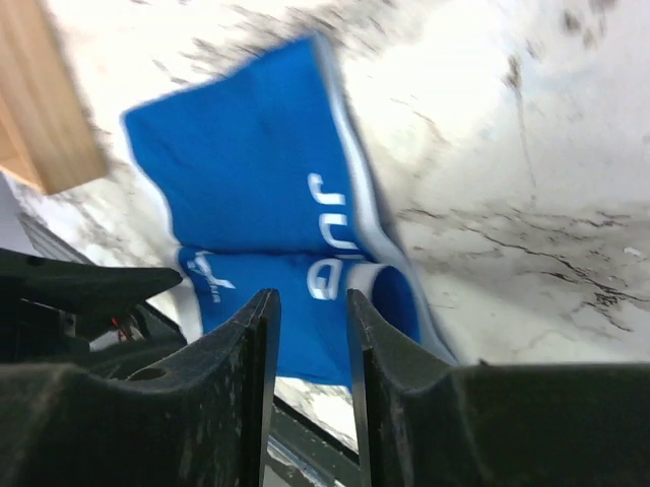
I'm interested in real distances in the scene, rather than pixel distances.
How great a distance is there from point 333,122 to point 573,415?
13.5 centimetres

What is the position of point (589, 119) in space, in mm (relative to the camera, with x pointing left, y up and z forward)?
(-67, 33, 101)

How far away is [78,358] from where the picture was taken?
214 millimetres

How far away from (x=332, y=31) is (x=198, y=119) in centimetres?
9.2

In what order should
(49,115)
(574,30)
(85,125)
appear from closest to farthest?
(574,30) → (49,115) → (85,125)

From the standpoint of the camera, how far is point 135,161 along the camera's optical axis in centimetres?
25.4

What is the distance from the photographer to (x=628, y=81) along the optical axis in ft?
0.305

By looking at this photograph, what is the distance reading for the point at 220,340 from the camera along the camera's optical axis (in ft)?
0.307

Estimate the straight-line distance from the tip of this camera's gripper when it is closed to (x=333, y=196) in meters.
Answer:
0.044

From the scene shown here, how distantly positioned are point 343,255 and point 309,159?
0.142 feet

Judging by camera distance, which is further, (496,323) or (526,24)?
(496,323)

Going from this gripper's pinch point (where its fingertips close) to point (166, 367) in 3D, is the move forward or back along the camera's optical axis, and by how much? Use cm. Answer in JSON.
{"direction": "back", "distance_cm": 7.2}

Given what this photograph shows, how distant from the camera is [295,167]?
17.2 cm

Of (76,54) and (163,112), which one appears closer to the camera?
(163,112)

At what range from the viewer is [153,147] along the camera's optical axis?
0.776ft

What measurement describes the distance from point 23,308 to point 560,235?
0.936 feet

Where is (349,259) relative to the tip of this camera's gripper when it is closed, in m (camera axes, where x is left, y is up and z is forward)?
(-0.015, 0.014, 0.022)

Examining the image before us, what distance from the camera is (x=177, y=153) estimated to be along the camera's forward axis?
0.225m

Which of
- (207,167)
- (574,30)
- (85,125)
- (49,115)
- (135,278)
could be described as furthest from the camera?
(85,125)

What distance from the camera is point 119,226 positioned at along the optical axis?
371mm

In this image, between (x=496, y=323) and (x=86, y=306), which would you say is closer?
(x=496, y=323)

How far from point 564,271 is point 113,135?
0.295 meters

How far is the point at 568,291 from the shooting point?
12.6cm

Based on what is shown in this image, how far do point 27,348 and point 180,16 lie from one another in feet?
0.659

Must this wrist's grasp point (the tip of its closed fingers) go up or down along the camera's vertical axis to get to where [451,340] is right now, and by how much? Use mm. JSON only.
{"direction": "down", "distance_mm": 20}

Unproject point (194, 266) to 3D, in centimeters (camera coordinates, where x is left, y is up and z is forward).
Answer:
(8.8, -1.3, 26.3)

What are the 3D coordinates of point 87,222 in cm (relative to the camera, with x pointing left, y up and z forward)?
(26.2, 2.6, 43.0)
